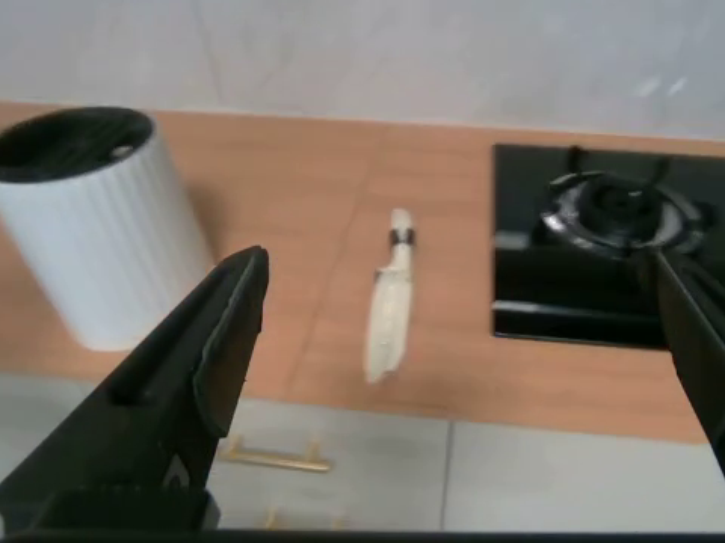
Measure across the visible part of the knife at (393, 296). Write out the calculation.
Physical size ≈ 4.2 cm
Opposite edges: (373, 294), (409, 298)
Size in the image = √((409 − 373)² + (298 − 294)²) = 36 px
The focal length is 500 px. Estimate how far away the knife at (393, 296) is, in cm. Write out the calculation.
Distance from the camera = focal length × physical size ÷ size in the image = 500 × 4.2 ÷ 36 = 58.3 cm
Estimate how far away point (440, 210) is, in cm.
71.7
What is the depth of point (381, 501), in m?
0.436
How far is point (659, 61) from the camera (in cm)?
82.7
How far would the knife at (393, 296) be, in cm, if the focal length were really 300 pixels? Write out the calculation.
Distance from the camera = focal length × physical size ÷ size in the image = 300 × 4.2 ÷ 36 = 35.0 cm
